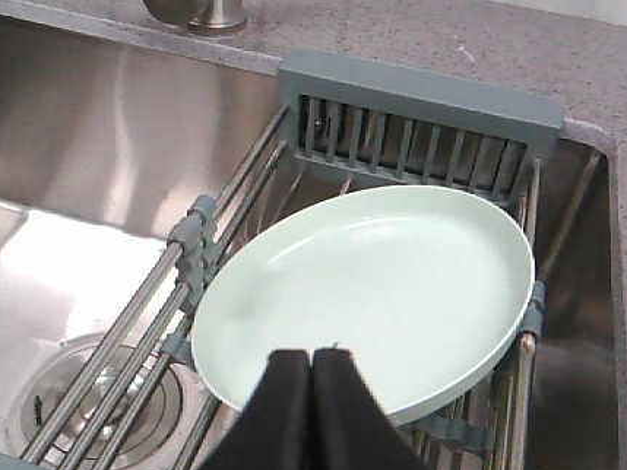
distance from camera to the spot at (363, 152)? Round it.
53 cm
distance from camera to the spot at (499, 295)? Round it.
36 cm
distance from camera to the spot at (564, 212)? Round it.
49 cm
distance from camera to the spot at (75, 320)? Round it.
59 cm
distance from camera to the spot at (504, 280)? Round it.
37 cm
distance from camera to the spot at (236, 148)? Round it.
56 cm
